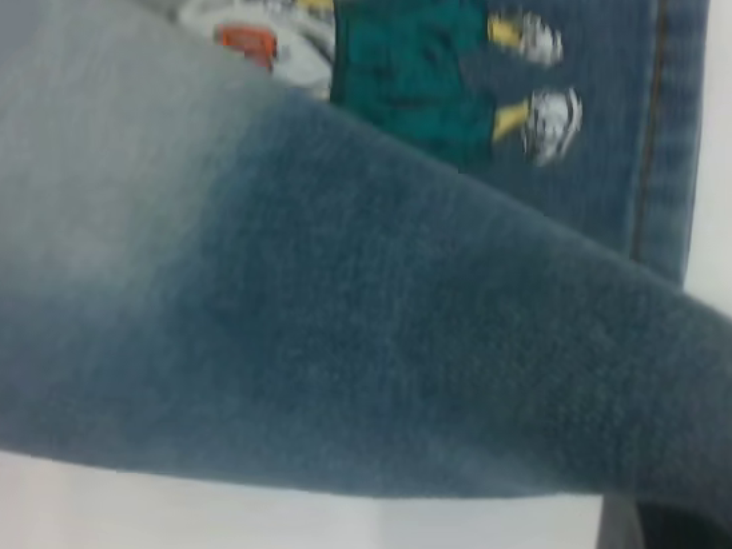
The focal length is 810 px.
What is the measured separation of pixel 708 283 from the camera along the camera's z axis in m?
0.29

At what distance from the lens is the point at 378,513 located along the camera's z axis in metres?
0.29

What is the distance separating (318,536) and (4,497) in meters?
0.12

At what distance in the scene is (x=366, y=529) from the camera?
0.969 feet

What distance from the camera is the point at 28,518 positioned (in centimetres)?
30.3

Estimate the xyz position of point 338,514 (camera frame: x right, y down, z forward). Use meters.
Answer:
(-0.010, 0.088, 0.297)

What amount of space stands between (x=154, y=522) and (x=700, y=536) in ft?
0.74

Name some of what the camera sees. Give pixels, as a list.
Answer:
- basketball-player cartoon (400, 54)
- faded leg (347, 335)

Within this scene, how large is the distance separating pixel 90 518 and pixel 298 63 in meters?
0.18

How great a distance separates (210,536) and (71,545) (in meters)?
0.05

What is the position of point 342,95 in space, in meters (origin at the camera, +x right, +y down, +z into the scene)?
(-0.008, -0.065, 0.294)

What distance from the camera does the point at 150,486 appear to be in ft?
0.99

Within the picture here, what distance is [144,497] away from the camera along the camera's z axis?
30.2cm

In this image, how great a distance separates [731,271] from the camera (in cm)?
29.1

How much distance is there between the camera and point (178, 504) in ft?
0.99
